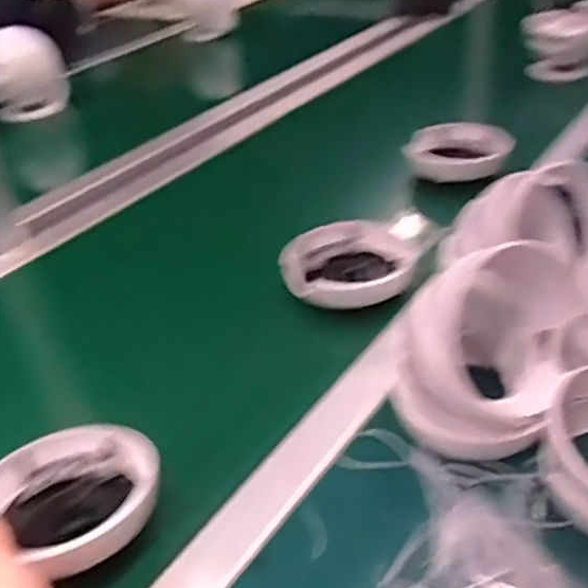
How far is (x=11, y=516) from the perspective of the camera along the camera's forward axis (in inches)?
18.13

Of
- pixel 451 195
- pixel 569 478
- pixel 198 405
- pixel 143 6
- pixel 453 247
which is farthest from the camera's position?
pixel 143 6

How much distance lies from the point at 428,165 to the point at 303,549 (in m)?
0.53

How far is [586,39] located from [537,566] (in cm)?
105.5

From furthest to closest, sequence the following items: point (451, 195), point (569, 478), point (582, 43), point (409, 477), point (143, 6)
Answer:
point (143, 6)
point (582, 43)
point (451, 195)
point (409, 477)
point (569, 478)

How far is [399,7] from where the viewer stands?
1.61m

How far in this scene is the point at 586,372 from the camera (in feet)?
1.54

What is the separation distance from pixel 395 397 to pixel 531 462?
104 mm

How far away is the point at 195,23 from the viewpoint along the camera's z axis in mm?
1578

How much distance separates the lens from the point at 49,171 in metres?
1.41

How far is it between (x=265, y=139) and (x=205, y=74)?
1.608ft

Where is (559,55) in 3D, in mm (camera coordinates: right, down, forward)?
(455, -407, 1200)

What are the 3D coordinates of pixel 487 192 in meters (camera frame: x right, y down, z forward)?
(0.161, -0.084, 0.577)

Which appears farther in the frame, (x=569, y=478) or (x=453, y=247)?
(x=453, y=247)

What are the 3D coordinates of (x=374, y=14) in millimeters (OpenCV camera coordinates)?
(187, -648, 1639)

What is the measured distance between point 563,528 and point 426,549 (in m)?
0.09

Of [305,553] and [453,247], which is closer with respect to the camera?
[305,553]

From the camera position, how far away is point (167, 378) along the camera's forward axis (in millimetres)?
936

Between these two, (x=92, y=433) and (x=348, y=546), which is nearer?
(x=348, y=546)

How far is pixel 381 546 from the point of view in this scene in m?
0.43

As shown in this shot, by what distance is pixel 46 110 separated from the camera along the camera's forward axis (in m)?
1.20

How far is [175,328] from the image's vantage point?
91.2cm

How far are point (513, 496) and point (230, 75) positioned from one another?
1.29 m
